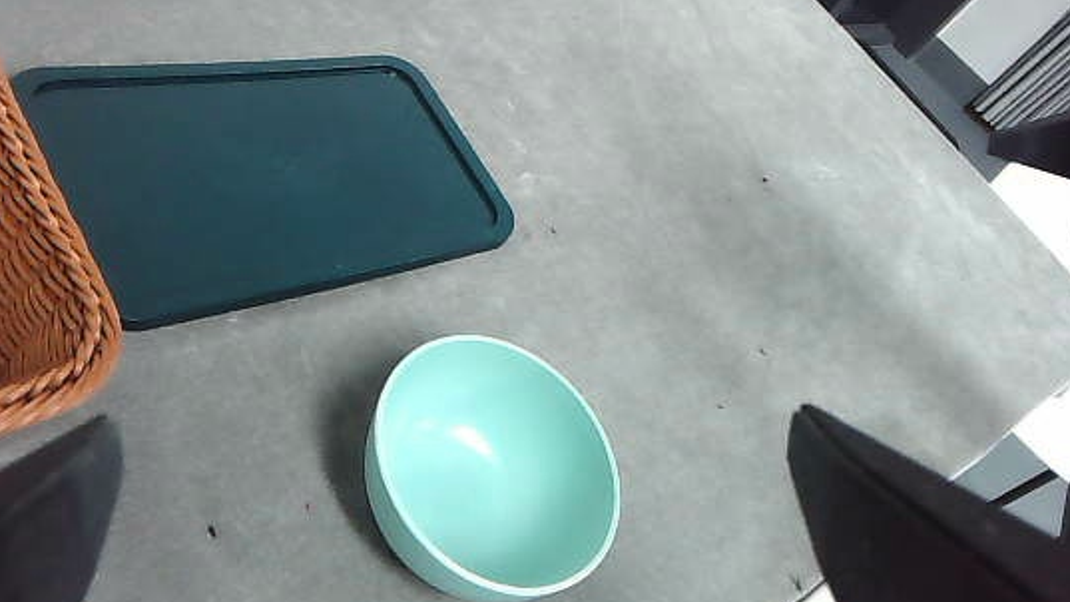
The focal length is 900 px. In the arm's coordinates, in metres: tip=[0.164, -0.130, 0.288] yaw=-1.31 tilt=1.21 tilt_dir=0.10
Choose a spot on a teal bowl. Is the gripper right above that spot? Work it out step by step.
Teal bowl: pixel (495, 467)
Going straight down, the gripper lands: below the image
Gap right in the image ~ 0.127 m
Gap up in the image ~ 0.171 m
Image right, in the arm's axes = (cos(yaw), sin(yaw)) = (cos(-1.31), sin(-1.31)) = (0.258, -0.966)
Image up, in the arm's axes = (-sin(yaw), cos(yaw)) = (0.966, 0.258)
Move = gap right * image right + gap up * image up = 0.127 * (0.258, -0.966) + 0.171 * (0.966, 0.258) = (0.198, -0.079) m
New position = tip + move = (0.164, -0.130) + (0.198, -0.079) = (0.362, -0.209) m
Distance to move = sqrt(0.198**2 + (-0.079)**2) = 0.213 m
Lined up (within 0.02 m)? 0.213 >= 0.02, so no
